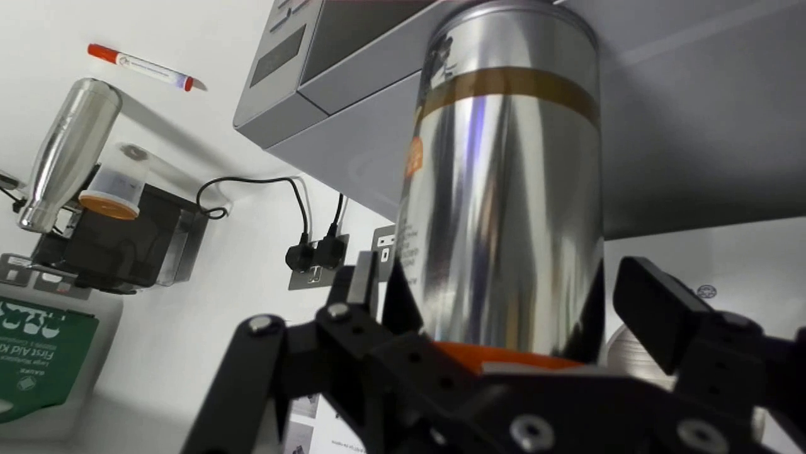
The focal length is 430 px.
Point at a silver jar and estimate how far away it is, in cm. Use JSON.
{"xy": [509, 183], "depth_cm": 13.6}
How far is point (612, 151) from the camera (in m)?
0.237
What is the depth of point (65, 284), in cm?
141.6
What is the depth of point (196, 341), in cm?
98.6
